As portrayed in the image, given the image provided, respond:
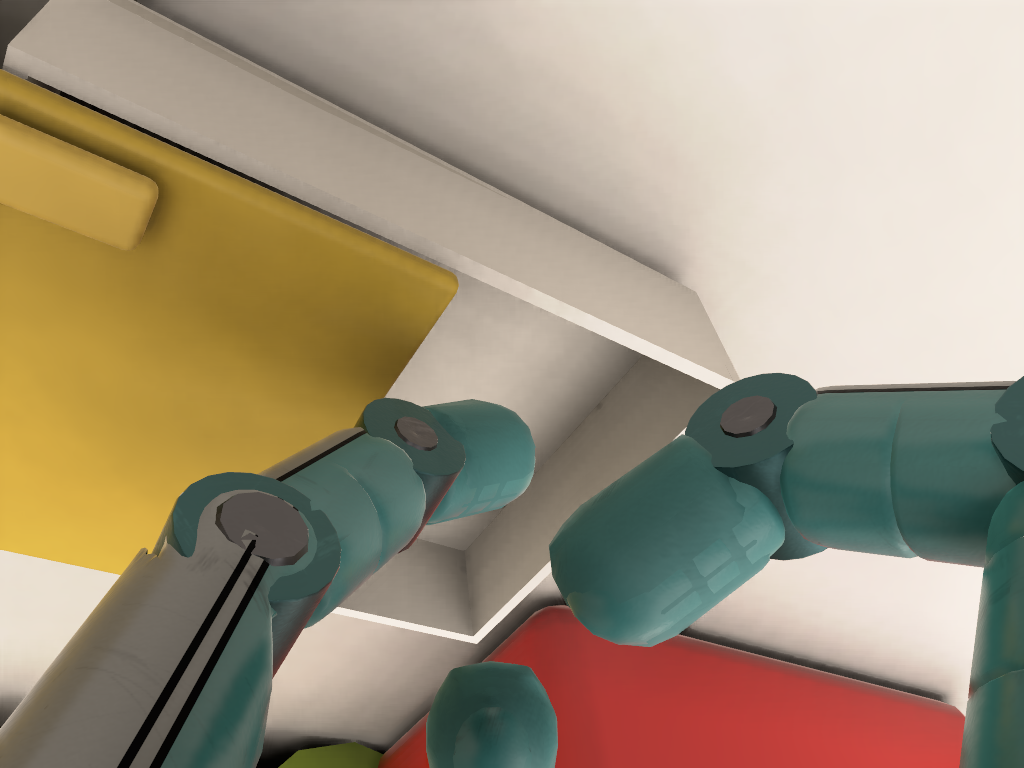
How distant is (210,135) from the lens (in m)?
0.120

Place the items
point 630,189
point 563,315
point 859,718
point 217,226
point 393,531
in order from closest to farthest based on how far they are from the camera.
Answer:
point 393,531 < point 217,226 < point 563,315 < point 630,189 < point 859,718

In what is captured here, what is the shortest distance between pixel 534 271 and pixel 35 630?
0.223 metres

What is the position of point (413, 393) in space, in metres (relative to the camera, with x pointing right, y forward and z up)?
(-0.024, 0.198, -0.002)

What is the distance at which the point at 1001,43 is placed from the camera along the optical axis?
0.552 ft

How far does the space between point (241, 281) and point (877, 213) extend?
14.9cm

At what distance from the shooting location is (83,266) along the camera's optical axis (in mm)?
125

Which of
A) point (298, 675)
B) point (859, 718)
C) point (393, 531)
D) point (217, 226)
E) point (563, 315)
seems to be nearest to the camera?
point (393, 531)

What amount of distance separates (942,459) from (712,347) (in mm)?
98

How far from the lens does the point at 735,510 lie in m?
0.091

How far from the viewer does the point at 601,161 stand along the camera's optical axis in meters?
0.175

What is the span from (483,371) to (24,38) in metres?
0.114

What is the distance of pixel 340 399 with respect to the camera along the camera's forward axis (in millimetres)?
151

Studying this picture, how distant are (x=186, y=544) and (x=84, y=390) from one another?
0.260 feet

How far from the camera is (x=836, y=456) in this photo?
85mm

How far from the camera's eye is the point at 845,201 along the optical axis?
19.0 centimetres

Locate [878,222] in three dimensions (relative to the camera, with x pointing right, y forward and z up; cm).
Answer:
(9.0, 19.6, 4.0)

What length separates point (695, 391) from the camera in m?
0.177

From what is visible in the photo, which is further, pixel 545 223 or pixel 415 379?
pixel 415 379

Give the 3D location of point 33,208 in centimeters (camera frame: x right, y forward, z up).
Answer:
(-6.7, 11.1, 2.5)

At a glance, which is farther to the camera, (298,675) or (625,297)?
(298,675)

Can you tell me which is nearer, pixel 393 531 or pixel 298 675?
pixel 393 531

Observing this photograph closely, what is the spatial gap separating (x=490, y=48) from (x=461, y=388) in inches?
3.14
